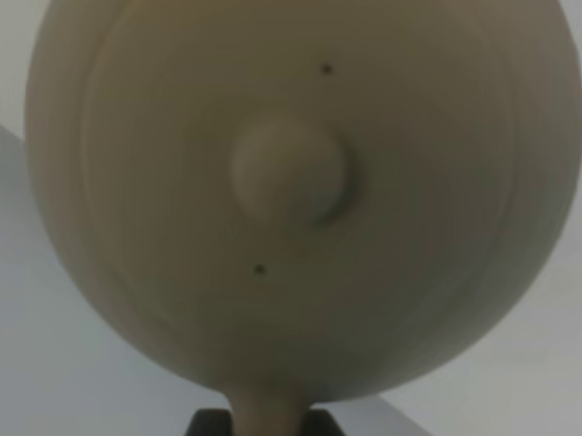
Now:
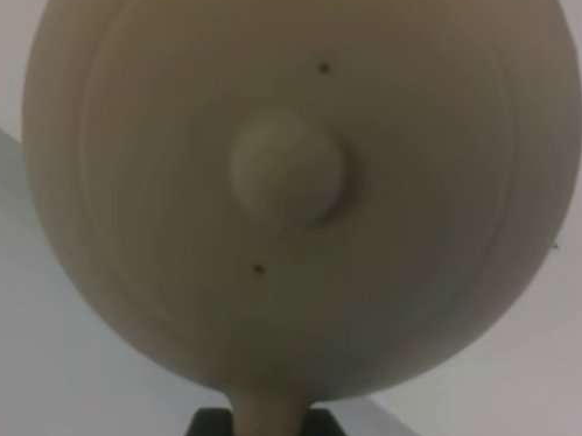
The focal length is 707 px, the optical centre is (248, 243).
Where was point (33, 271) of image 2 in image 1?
[28, 263]
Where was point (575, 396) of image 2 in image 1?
[578, 389]
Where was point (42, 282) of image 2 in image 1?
[38, 275]
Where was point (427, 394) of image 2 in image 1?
[428, 387]
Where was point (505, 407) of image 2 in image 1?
[507, 399]
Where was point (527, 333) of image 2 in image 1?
[530, 325]
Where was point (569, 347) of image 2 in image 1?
[572, 339]
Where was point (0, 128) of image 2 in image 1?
out of view
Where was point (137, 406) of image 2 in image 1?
[134, 400]
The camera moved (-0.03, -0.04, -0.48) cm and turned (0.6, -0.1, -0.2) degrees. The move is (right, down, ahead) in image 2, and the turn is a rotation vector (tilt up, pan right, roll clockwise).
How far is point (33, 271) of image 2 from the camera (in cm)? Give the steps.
Same point in image 1: (28, 263)
Lens distortion: small
With the camera's turn undone = (28, 263) rotated by (-0.6, 0.1, 0.2) degrees = (29, 270)
Parallax in x = 29 - 33 = -4 px, too small to triangulate
Estimated depth ~ 35.0 cm
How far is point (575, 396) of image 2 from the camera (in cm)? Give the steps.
Same point in image 1: (578, 389)
Lens distortion: small
With the camera's turn undone = (578, 389) rotated by (-0.6, 0.1, 0.2) degrees = (580, 398)
Parallax in x = 580 - 575 = 5 px, too small to triangulate
Estimated depth ~ 34.3 cm
